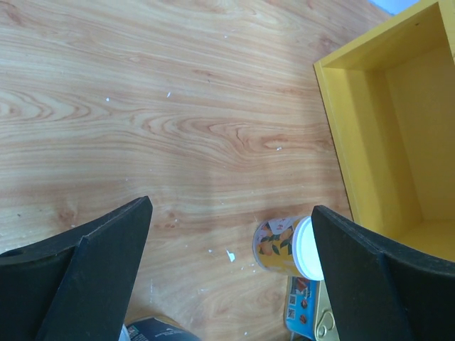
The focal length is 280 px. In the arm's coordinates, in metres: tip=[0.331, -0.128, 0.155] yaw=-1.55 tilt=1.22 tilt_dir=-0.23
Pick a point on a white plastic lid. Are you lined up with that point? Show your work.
White plastic lid: pixel (306, 255)
Spot straight below the gripper: (147, 224)
Error right in the image ≈ 0.140 m
Error up in the image ≈ -0.025 m
Image right, in the arm's axes = (cos(yaw), sin(yaw)) = (cos(-1.55), sin(-1.55)) = (0.021, -1.000)
Image up, in the arm's axes = (-sin(yaw), cos(yaw)) = (1.000, 0.021)
Move = error right · image right + error up · image up = 0.140 · (0.021, -1.000) + (-0.025) · (1.000, 0.021) = (-0.022, -0.141) m
New position = tip + move = (0.331, -0.128) + (-0.022, -0.141) = (0.309, -0.269) m
Distance to move = √((-0.022)² + (-0.141)²) = 0.143 m
Lined up (within 0.02 m)? 0.143 ≥ 0.02, so no
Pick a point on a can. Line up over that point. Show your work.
Can: pixel (285, 249)
Spot straight below the gripper: (147, 224)
Error right in the image ≈ 0.129 m
Error up in the image ≈ -0.019 m
Image right, in the arm's axes = (cos(yaw), sin(yaw)) = (cos(-1.55), sin(-1.55)) = (0.021, -1.000)
Image up, in the arm's axes = (-sin(yaw), cos(yaw)) = (1.000, 0.021)
Move = error right · image right + error up · image up = 0.129 · (0.021, -1.000) + (-0.019) · (1.000, 0.021) = (-0.016, -0.129) m
New position = tip + move = (0.331, -0.128) + (-0.016, -0.129) = (0.315, -0.257) m
Distance to move = √((-0.016)² + (-0.129)²) = 0.130 m
Lined up before the move (within 0.02 m)? 0.130 ≥ 0.02, so no
